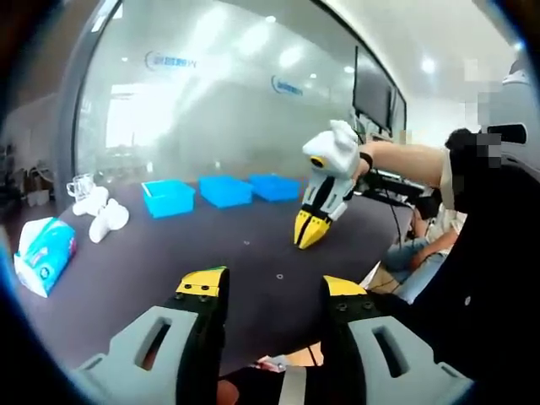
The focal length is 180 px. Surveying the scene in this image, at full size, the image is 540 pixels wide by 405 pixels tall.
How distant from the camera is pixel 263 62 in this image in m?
0.74

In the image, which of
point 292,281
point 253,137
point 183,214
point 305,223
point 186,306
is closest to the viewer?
point 186,306

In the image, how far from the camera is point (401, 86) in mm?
2020

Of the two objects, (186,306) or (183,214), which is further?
(183,214)

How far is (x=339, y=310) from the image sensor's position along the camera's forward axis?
0.07 m

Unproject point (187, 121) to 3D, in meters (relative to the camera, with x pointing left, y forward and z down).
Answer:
(0.363, 0.632, -0.312)

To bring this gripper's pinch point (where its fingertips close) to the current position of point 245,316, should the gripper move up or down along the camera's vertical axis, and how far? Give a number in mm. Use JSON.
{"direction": "down", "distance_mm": 74}

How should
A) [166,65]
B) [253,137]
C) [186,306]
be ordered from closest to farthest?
[186,306] → [166,65] → [253,137]

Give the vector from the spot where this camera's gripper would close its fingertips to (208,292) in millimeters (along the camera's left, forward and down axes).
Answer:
(31, -49, -3)

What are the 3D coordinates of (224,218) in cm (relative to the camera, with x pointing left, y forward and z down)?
(11.9, 40.1, 5.2)

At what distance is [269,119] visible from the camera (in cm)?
86.9

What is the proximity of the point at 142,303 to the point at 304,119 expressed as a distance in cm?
110.5

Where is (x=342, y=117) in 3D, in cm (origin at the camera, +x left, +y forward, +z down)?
(-53.1, 123.9, -61.7)

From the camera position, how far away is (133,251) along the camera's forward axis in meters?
0.22

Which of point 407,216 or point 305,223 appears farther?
point 407,216

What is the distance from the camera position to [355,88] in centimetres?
66.8

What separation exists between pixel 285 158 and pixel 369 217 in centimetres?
63.4

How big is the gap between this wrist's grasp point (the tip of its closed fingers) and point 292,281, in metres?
0.11

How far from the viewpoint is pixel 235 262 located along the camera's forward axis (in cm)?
24.6

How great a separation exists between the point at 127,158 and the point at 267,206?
59.1cm

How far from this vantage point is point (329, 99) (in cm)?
109.9

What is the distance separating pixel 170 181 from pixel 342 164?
0.48 m

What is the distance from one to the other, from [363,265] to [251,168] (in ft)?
2.41

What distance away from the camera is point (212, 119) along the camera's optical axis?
2.283 ft

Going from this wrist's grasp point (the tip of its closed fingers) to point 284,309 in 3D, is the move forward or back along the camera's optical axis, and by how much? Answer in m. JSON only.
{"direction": "forward", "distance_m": 0.044}

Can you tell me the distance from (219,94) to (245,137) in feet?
0.80

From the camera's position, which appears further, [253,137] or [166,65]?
[253,137]
